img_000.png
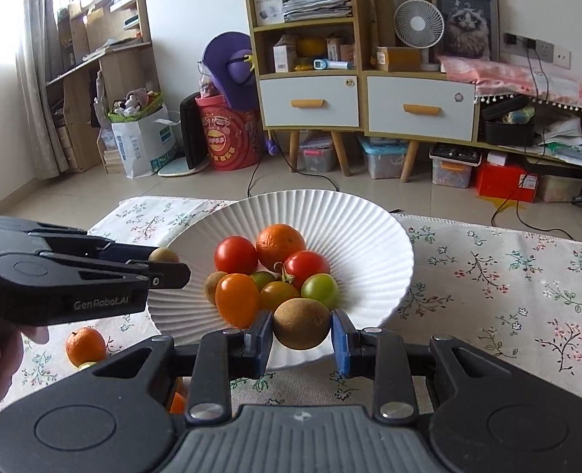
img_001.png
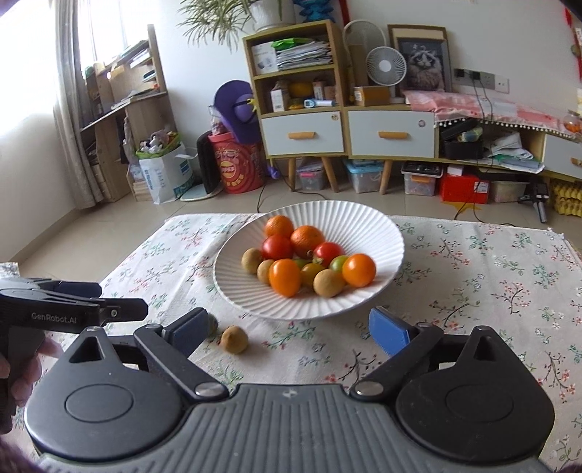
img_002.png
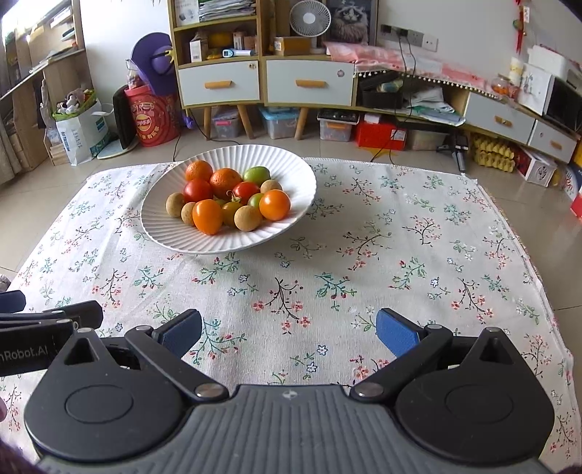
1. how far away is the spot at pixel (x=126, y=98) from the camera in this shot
That's 1.04 metres.
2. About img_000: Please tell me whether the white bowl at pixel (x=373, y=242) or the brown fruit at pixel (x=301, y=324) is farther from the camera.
The white bowl is farther.
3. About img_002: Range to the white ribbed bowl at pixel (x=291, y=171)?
Close to 0.33 metres.
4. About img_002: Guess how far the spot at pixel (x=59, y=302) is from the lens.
It's about 0.24 metres away.
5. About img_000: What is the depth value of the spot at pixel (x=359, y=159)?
Depth: 1.24 metres.
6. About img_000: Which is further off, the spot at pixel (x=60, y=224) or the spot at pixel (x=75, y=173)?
The spot at pixel (x=75, y=173) is deeper.
